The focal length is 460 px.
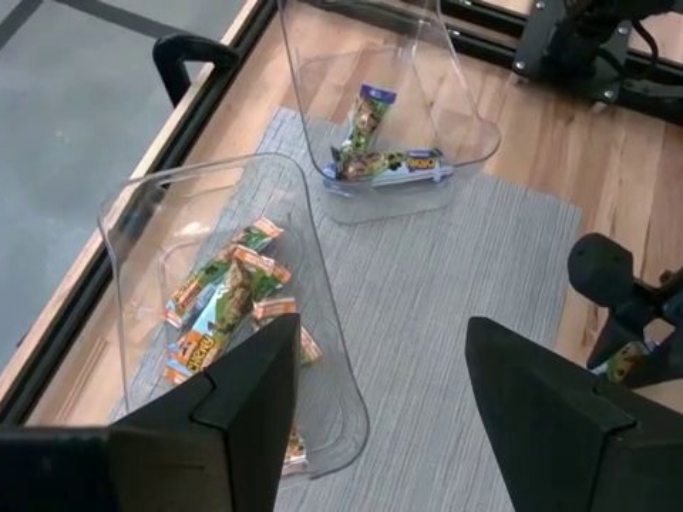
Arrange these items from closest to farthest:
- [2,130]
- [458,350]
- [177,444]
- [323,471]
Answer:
[177,444] → [323,471] → [458,350] → [2,130]

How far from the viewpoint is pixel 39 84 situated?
1.73 metres

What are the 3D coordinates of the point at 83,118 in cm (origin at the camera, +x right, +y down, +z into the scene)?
(-93.4, -49.7, 167.7)

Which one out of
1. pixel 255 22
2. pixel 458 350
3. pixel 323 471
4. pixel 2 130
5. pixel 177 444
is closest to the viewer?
pixel 177 444

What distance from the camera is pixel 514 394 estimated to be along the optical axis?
0.270 feet

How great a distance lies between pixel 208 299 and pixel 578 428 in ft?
1.29

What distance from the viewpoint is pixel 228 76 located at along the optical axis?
1.849 feet

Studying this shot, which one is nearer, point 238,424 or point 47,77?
point 238,424

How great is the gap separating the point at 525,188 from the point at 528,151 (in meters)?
0.06

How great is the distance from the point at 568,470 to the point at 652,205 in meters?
0.59

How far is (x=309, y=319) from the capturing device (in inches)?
17.80

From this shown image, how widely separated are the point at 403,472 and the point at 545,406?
0.37m

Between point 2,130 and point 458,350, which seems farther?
point 2,130

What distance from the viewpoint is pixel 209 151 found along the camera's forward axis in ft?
1.73

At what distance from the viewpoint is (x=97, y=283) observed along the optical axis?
0.45m

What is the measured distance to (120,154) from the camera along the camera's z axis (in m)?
1.63

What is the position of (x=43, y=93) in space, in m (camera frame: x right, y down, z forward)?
(-1.100, -0.601, 1.711)

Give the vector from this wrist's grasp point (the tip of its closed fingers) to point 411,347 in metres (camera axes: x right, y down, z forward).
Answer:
(0.056, 0.068, 0.333)

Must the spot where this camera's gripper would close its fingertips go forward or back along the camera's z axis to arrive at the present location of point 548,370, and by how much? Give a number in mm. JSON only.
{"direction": "back", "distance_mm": 33}

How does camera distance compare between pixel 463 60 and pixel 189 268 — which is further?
pixel 463 60

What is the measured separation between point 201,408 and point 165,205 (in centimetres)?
47.1

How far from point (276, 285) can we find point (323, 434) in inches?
5.74

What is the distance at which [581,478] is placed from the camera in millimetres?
64

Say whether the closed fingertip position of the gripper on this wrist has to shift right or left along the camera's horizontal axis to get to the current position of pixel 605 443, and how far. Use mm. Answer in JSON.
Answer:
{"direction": "right", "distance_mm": 22}

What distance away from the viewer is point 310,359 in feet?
1.43

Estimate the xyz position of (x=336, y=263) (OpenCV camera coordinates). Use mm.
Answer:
(-5, 8, 474)

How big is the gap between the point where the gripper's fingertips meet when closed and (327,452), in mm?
336
